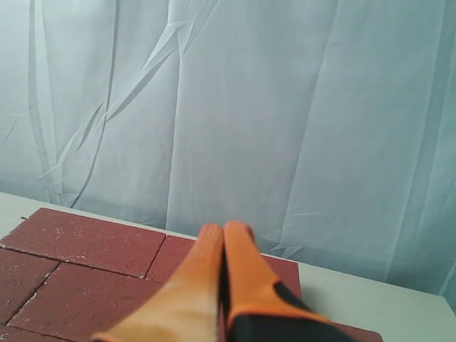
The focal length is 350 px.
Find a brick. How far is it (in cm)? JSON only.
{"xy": [54, 234], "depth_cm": 58.3}
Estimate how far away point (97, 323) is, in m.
0.438
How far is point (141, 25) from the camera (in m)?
0.627
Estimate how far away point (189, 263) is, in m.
0.088
